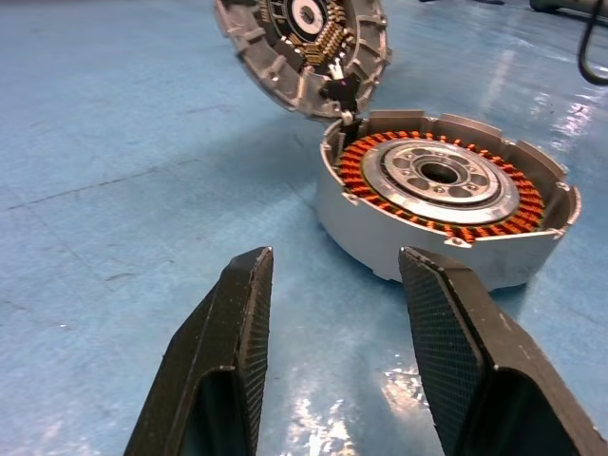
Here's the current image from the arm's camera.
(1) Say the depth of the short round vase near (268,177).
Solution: Short round vase not visible
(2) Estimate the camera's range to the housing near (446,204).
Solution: 132 millimetres
